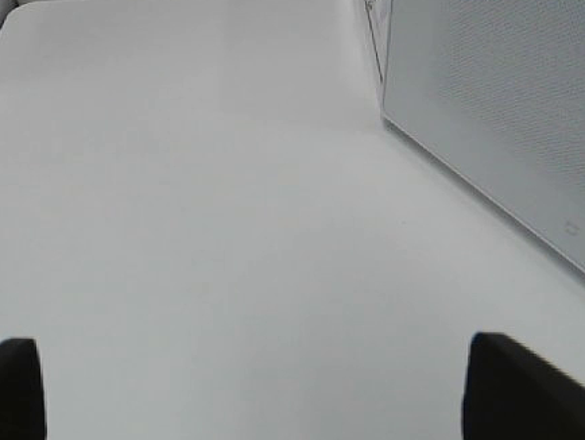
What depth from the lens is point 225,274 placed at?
450 mm

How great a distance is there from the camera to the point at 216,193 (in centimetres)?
50.2

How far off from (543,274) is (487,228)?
4.9 centimetres

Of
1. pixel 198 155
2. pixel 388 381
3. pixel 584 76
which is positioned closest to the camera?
pixel 584 76

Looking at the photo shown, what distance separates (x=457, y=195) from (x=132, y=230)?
0.24 metres

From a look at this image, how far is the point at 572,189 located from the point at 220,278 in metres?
0.22

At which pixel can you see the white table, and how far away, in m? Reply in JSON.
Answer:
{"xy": [202, 253], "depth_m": 0.463}

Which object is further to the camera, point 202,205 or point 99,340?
point 202,205

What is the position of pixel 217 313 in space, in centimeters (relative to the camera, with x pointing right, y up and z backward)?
(-4.8, -6.1, -42.9)

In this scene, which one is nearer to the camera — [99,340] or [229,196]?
[99,340]

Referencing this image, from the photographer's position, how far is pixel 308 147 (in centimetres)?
53.3

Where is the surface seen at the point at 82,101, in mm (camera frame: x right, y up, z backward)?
(-187, 105, -584)

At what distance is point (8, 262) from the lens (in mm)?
463

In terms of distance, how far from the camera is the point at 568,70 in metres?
0.36

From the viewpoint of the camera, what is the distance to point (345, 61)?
0.61 m

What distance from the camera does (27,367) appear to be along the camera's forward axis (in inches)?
4.33

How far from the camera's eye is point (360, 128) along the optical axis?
546 mm

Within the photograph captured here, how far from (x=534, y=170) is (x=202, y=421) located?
0.819ft
